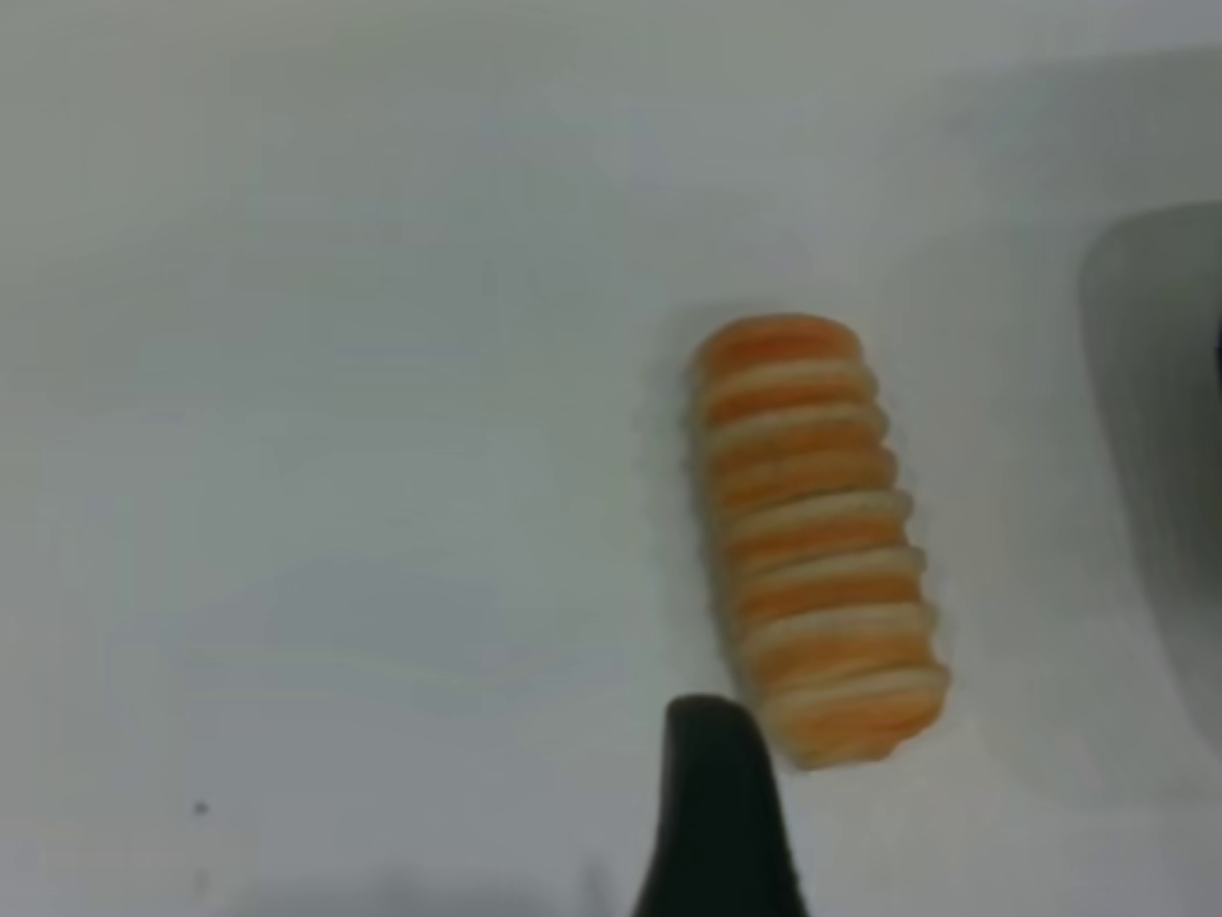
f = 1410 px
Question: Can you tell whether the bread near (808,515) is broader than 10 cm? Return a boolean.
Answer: false

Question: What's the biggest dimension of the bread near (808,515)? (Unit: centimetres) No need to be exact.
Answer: approximately 15 cm

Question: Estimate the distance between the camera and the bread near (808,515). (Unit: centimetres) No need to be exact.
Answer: approximately 45 cm

